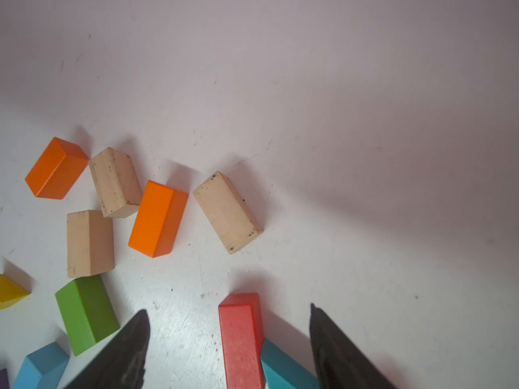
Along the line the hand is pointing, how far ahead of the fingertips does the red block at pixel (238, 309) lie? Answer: It's 5.2 cm.
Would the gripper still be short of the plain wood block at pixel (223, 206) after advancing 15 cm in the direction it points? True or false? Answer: False
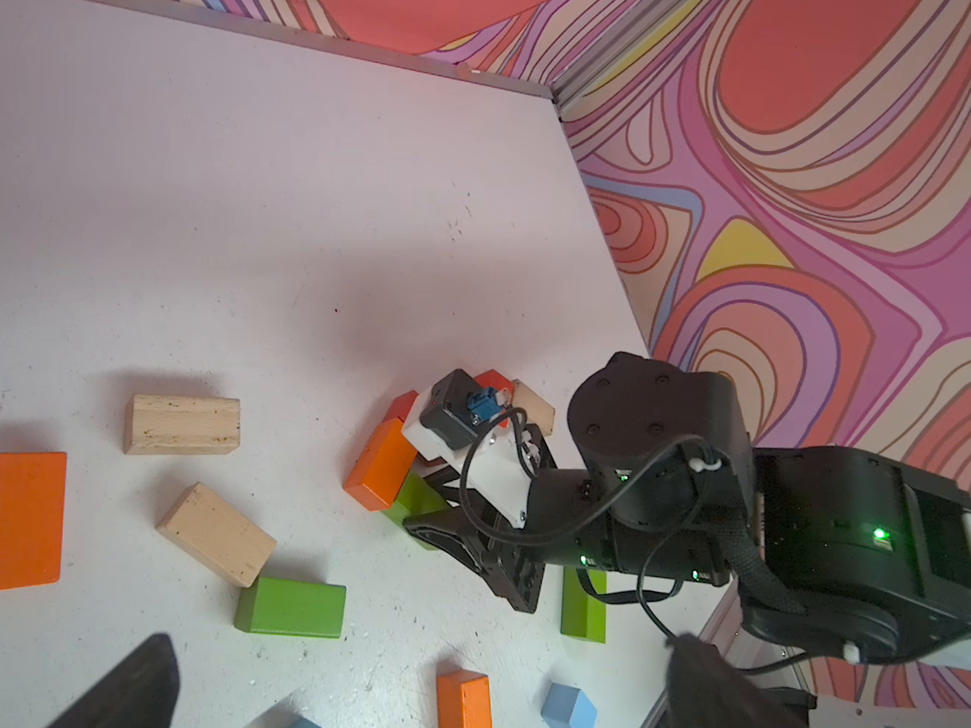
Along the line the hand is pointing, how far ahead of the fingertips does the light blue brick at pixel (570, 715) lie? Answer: It's 18.5 cm.
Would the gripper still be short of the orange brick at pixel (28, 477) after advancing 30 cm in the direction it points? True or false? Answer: False
